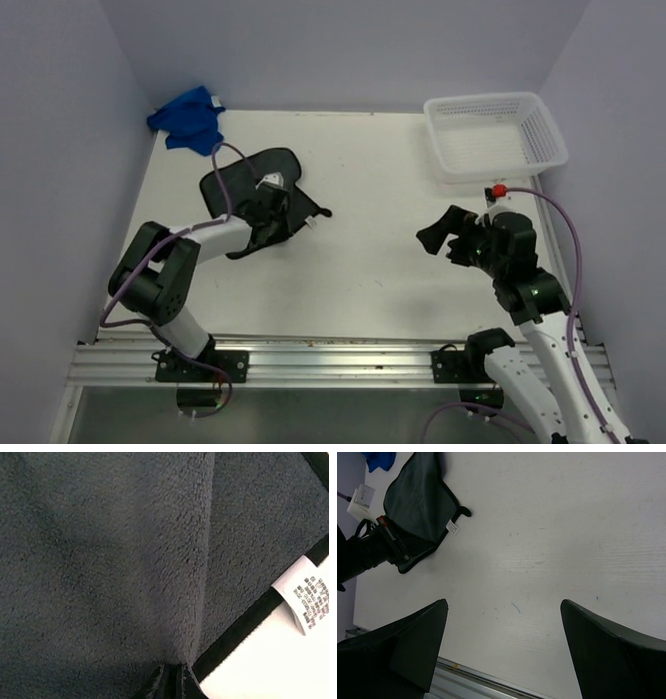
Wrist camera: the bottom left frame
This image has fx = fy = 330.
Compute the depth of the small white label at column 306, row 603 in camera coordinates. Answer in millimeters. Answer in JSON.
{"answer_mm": 160}
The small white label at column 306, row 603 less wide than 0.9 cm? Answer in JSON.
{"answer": false}
